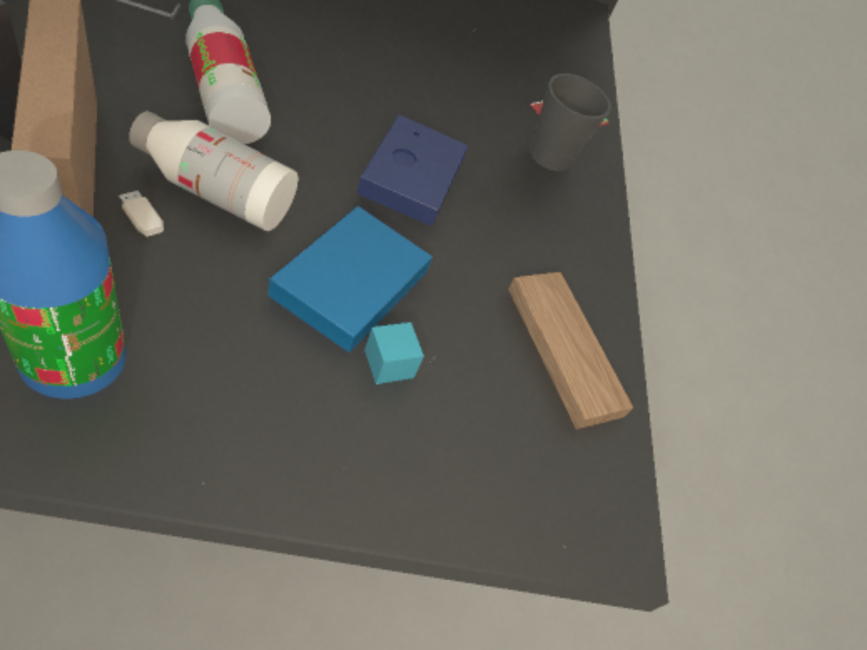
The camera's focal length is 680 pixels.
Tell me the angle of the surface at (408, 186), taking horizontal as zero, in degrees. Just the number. 1
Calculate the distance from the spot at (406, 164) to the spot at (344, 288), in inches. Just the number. 7
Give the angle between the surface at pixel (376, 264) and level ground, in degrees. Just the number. 0
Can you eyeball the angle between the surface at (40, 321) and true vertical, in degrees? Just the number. 0
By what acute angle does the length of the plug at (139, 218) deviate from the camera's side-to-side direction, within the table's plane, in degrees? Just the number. 52
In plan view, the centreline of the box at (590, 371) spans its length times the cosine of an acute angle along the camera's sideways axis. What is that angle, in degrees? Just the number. 70
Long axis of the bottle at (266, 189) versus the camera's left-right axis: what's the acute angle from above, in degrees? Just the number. 23
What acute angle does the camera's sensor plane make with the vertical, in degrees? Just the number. 51
